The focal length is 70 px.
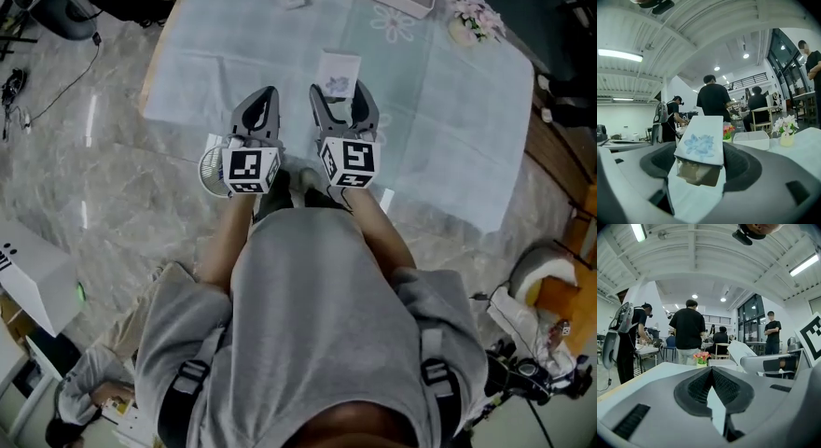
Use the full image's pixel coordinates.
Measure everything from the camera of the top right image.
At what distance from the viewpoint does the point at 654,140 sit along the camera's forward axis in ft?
2.75

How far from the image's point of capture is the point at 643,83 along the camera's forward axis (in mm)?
1900

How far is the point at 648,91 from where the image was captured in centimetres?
271.9

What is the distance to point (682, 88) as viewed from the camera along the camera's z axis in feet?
12.08

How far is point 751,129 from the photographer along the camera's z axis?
153.2 centimetres

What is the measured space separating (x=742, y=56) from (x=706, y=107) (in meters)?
6.78

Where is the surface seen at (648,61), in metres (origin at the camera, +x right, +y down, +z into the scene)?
(-1.701, -1.509, 1.129)

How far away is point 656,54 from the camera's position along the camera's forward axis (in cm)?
107.2

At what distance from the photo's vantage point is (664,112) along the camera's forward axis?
1.01m

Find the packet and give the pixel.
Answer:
(701,146)

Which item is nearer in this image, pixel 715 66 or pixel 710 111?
pixel 710 111

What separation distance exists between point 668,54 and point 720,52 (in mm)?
4741

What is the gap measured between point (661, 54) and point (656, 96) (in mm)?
2843

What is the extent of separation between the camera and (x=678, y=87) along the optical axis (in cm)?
330.9

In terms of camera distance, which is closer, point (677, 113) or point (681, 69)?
point (677, 113)

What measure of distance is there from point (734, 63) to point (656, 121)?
24.722 feet

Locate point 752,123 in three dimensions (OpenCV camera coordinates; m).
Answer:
(0.916, 0.240, 1.290)

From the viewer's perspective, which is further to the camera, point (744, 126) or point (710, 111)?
point (744, 126)
